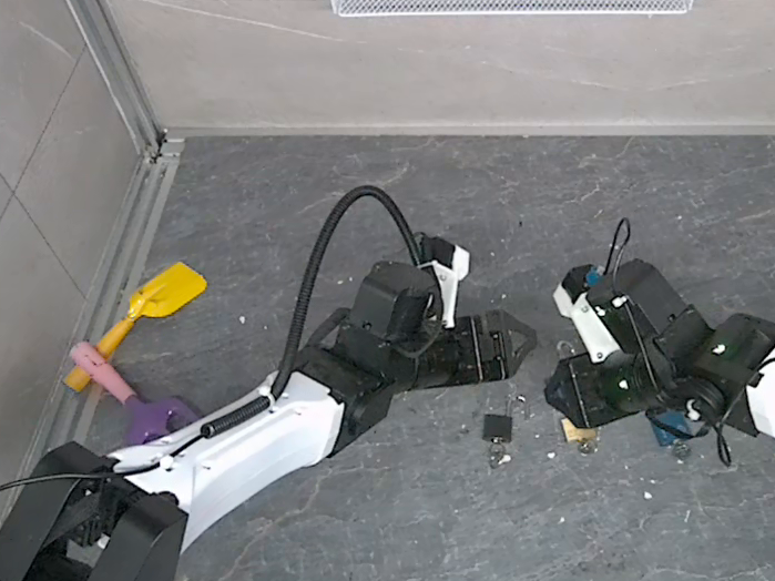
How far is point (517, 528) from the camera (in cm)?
86.2
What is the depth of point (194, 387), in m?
0.967
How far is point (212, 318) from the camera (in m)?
1.028
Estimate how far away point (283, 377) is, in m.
0.605
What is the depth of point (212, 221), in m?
1.134
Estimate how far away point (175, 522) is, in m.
0.442
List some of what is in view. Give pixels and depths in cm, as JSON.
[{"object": "yellow toy shovel", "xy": [181, 283], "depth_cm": 105.6}]
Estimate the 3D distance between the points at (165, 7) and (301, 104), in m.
0.234
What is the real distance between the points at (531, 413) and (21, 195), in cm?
64.8
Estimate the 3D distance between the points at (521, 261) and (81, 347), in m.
0.549
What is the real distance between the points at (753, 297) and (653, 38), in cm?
38.3
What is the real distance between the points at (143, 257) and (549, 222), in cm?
55.5
